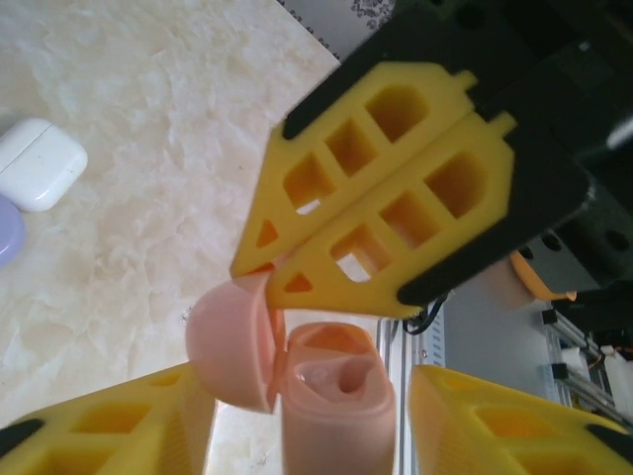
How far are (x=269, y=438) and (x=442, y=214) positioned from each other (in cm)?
28.4

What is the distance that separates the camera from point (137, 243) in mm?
281

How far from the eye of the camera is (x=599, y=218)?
0.093 meters

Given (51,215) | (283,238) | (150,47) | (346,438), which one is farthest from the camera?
(150,47)

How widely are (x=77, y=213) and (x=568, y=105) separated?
279 mm

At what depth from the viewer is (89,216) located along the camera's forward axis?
10.41 inches

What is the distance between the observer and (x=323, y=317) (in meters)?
0.381

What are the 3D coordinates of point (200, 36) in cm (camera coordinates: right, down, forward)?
(-11.1, -20.8, 39.2)

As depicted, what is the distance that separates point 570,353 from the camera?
815 mm

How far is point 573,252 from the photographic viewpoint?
10.6cm

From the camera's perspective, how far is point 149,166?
0.308 metres

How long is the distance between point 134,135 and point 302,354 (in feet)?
0.942

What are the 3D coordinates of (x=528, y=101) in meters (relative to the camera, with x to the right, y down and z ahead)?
(0.039, -0.025, 0.069)

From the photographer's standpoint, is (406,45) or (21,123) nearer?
(406,45)

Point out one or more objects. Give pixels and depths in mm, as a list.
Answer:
- open pink charging case [336,427]: 64 mm

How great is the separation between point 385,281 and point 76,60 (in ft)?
1.065

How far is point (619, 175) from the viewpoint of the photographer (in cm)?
8.7

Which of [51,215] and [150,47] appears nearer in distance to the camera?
[51,215]
